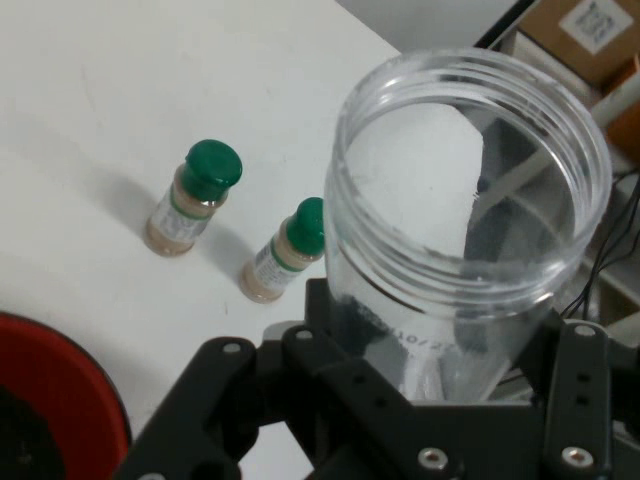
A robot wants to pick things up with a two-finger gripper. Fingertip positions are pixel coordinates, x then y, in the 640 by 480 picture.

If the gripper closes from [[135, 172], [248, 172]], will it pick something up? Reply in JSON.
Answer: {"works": true}

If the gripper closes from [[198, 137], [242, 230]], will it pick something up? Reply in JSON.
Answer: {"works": true}

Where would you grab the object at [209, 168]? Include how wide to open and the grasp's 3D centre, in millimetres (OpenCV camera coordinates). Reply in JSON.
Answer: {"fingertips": [[161, 161], [237, 211]], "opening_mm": 59, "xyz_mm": [-81, -36, 409]}

